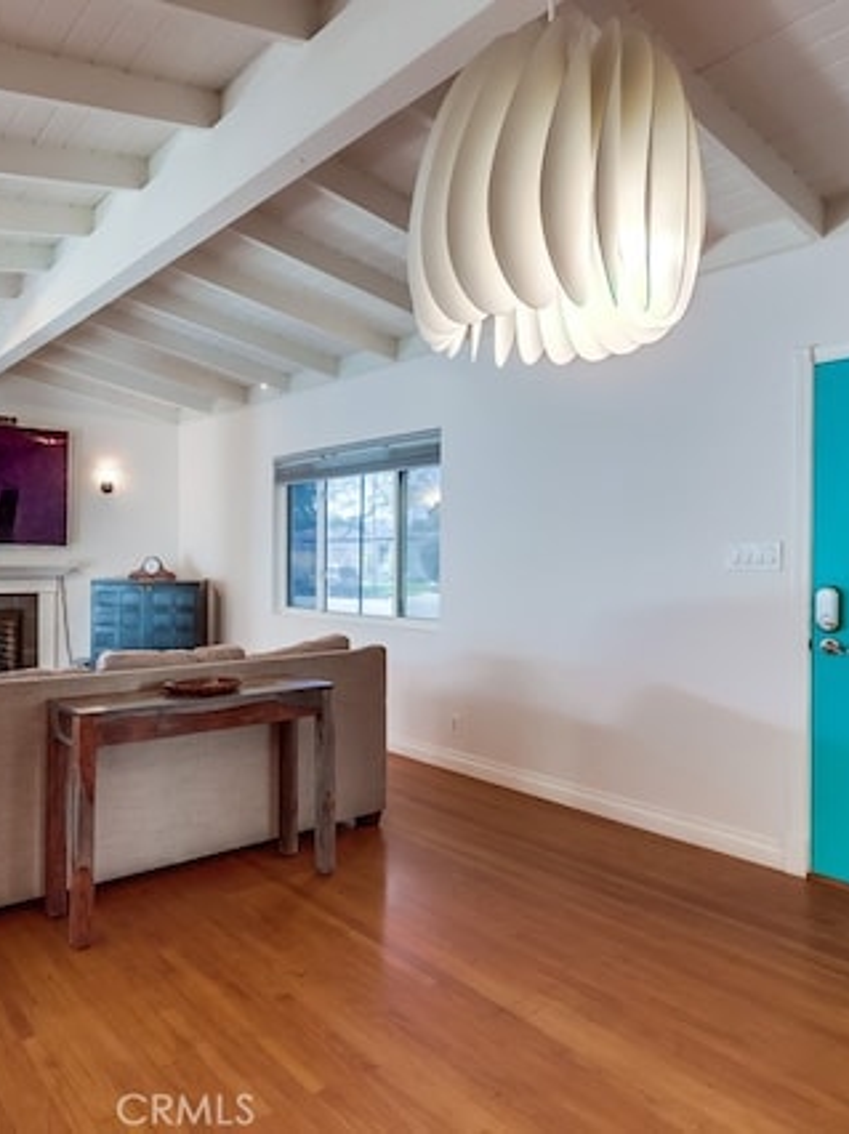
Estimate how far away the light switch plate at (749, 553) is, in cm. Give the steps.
Opposite edges: (724, 556), (782, 556)
Real size ≈ 23.4 cm
Size in pixels = 782 - 724 = 58 px
Focal length ≈ 840 px
Depth = focal length * real size / size in pixels = 840 * 23.4 / 58 = 338.9 cm
